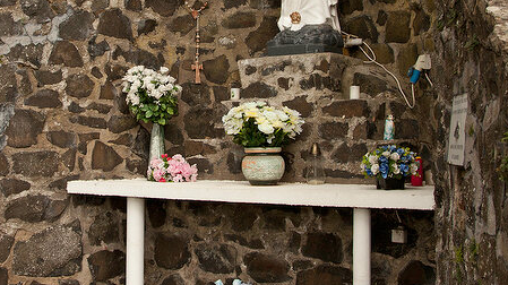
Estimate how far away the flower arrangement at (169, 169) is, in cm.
657.0
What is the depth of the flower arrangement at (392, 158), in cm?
532.4
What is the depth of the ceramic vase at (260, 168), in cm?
595.3
